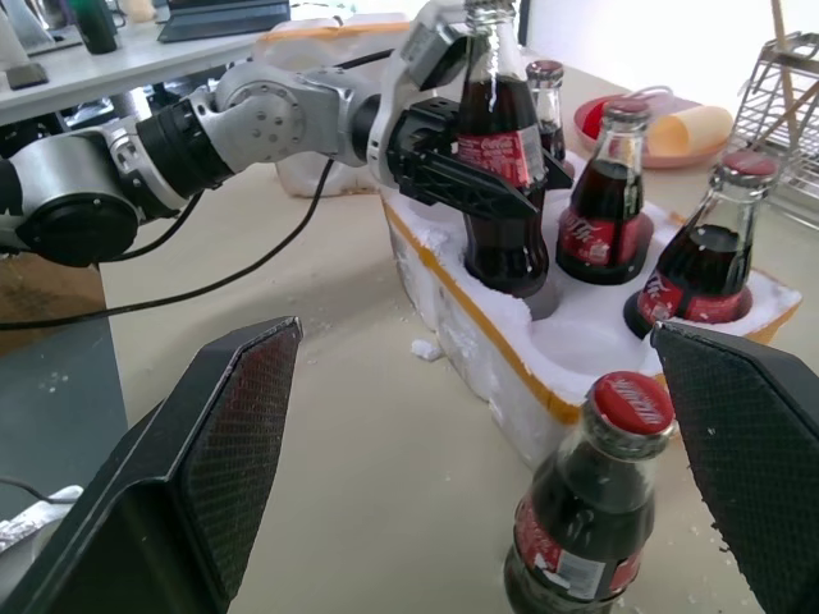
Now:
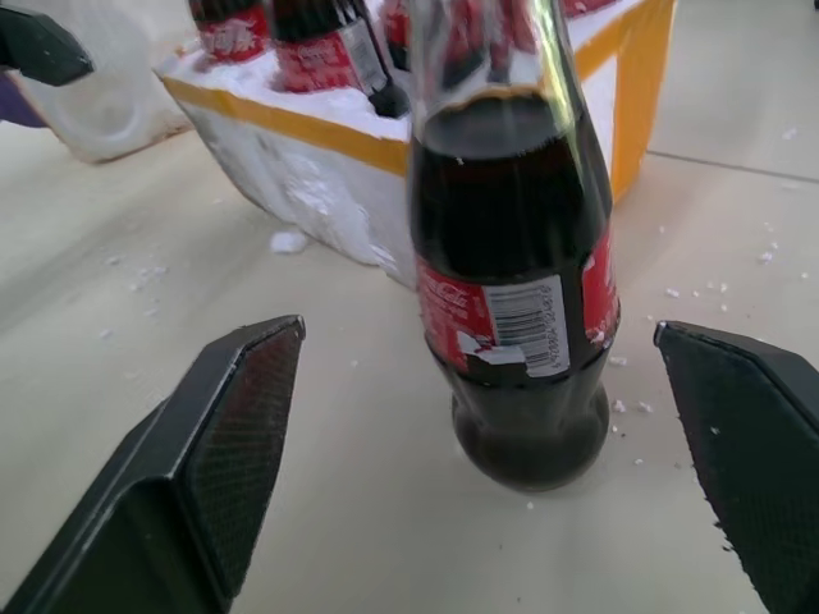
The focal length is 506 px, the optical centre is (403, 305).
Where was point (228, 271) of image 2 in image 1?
[373, 350]
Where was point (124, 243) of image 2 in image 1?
[300, 284]
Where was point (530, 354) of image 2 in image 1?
[573, 585]
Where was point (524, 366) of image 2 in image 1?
[566, 589]
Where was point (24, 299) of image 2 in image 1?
[218, 300]
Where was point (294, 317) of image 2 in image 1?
[458, 533]
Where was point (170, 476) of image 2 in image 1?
on the gripper
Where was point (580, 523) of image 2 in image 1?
out of view
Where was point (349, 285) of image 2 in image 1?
[461, 409]
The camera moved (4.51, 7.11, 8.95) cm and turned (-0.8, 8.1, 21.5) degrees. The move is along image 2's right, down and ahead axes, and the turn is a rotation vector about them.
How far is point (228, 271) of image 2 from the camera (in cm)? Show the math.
Same point in image 1: (373, 350)
Lens distortion: small
Corrected for the turn = (373, 350) rotated by (0.8, -8.1, -21.5) degrees = (320, 365)
Shift in y = 365 - 271 = 94 px
Pixels from centre = 365 - 305 = 60 px
Depth = (focal length · move down - pixels from centre · move ahead) / shift = (506 · 7.11 - 60 · 8.95) / 94 = (3597.66 - 537) / 94 = 3060.66 / 94 = 32.6 cm
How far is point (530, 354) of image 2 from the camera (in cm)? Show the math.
Same point in image 1: (573, 585)
Lens distortion: small
Corrected for the turn = (573, 585) rotated by (0.8, -8.1, -21.5) degrees = (580, 499)
Shift in y = 499 - 354 = 145 px
Pixels from centre = 499 - 305 = 194 px
Depth = (focal length · move down - pixels from centre · move ahead) / shift = (506 · 7.11 - 194 · 8.95) / 145 = (3597.66 - 1736.3) / 145 = 1861.36 / 145 = 12.8 cm
